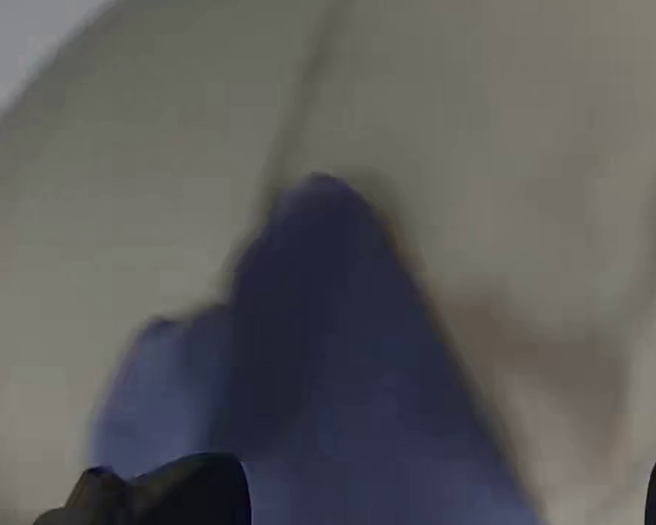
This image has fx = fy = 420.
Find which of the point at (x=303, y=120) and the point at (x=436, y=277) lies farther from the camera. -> point at (x=303, y=120)
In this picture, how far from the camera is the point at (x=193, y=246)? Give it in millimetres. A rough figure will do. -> 185
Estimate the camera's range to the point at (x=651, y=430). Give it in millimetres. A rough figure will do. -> 86
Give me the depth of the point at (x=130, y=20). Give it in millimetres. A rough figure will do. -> 380
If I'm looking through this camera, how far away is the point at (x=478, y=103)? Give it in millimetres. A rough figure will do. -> 149
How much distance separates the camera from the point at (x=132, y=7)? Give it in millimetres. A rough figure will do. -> 405
